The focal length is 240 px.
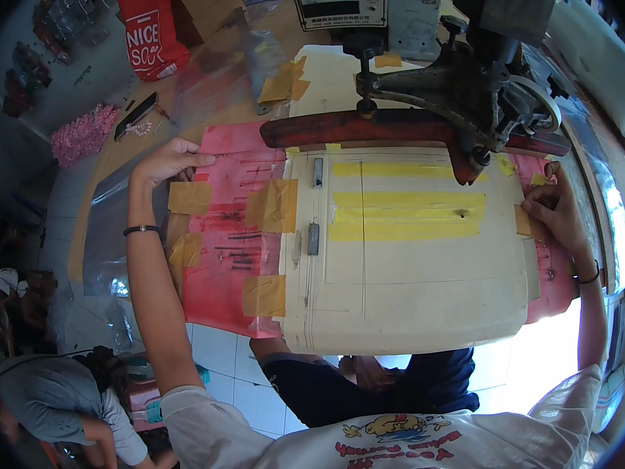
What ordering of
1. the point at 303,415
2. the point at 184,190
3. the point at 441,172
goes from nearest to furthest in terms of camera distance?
the point at 441,172 → the point at 184,190 → the point at 303,415

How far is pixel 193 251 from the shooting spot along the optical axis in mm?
301

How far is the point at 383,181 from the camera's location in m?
0.286

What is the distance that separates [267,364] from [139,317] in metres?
0.392

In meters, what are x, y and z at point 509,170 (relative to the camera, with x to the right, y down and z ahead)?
(0.288, -0.092, 0.253)

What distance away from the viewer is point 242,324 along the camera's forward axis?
26.0 centimetres

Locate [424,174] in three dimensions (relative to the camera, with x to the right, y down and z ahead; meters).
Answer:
(0.145, -0.077, 0.280)

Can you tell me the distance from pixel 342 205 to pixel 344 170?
48 millimetres

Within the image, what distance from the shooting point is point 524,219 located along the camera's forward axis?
0.231 metres

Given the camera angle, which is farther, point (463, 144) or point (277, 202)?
point (277, 202)

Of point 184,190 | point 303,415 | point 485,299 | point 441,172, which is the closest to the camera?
point 485,299

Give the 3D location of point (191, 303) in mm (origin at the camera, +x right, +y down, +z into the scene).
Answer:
(-162, 92, 283)

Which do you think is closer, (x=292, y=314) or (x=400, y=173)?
(x=292, y=314)

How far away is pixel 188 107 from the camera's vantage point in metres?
0.396

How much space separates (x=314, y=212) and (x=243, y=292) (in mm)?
126

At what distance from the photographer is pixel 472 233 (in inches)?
9.68

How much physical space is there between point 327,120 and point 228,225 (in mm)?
182

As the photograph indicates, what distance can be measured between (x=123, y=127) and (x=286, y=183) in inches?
21.40

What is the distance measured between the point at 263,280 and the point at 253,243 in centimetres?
4.8

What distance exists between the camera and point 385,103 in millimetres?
228

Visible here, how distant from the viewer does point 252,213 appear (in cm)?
29.6

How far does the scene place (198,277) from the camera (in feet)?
0.949

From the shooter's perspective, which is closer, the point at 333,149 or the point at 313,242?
the point at 313,242
